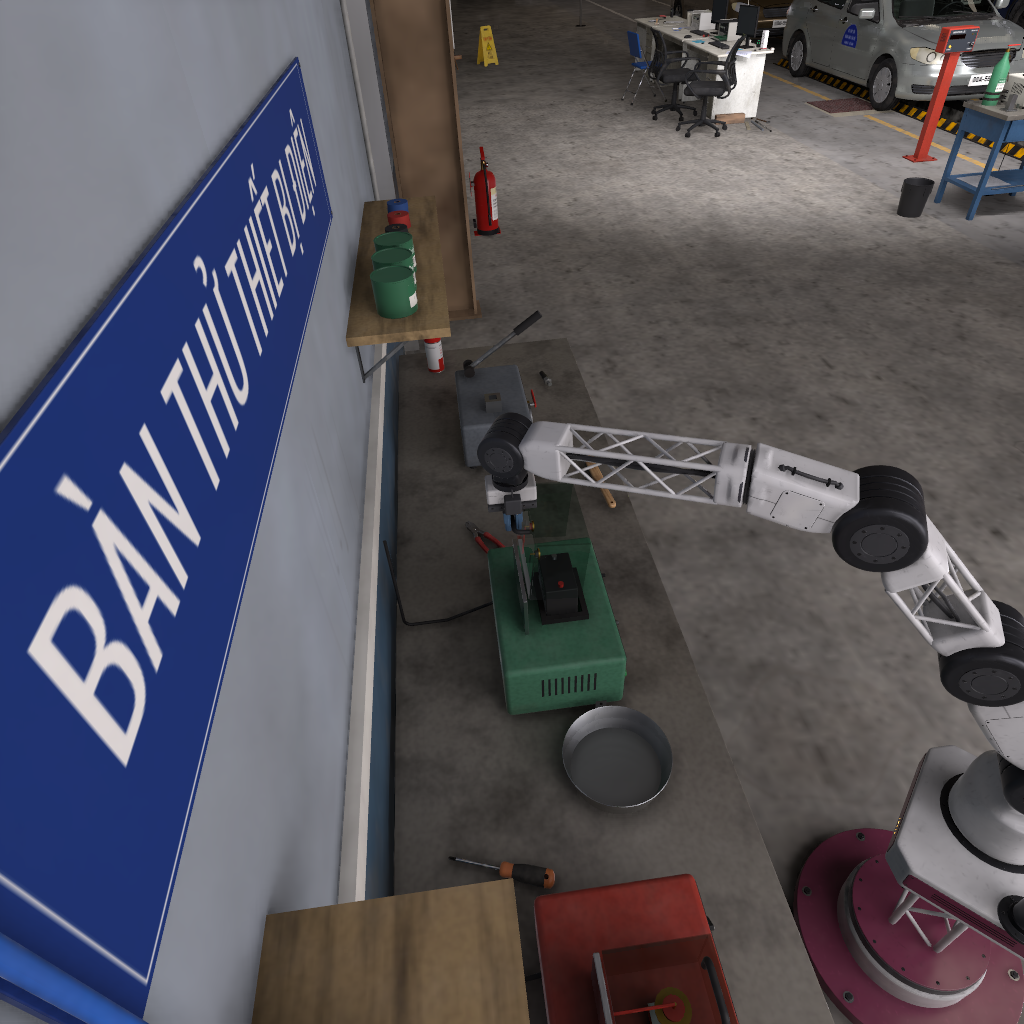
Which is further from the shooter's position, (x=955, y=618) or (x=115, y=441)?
(x=955, y=618)

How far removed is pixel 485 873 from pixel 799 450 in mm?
2943

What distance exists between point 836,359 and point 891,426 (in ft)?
2.419

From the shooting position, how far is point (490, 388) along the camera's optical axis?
7.328 ft

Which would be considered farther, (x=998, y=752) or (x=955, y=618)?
(x=998, y=752)

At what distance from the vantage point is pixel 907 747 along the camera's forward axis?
2.304 meters

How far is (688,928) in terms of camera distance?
3.357 feet

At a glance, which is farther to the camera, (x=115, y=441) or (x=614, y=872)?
(x=614, y=872)

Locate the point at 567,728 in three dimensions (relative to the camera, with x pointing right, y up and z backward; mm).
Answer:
(121, -472, -1482)

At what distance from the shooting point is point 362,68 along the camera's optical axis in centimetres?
352.8

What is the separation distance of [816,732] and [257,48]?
2453mm

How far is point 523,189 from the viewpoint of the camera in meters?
7.133

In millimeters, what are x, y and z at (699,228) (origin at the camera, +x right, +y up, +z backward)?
(1662, 2514, -6028)

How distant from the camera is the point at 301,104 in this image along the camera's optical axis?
1295mm

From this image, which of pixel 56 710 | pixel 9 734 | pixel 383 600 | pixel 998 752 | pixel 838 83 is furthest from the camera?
pixel 838 83

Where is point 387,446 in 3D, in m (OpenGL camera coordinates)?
(-0.389, 0.204, -2.122)

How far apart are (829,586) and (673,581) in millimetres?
643

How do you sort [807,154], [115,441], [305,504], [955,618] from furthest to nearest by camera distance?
[807,154] > [955,618] > [305,504] > [115,441]

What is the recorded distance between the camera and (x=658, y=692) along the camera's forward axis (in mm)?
1538

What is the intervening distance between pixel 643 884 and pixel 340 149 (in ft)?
6.187

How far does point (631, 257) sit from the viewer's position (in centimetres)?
561.4

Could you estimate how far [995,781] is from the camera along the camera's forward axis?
1.358 meters

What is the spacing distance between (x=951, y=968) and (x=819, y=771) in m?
0.631
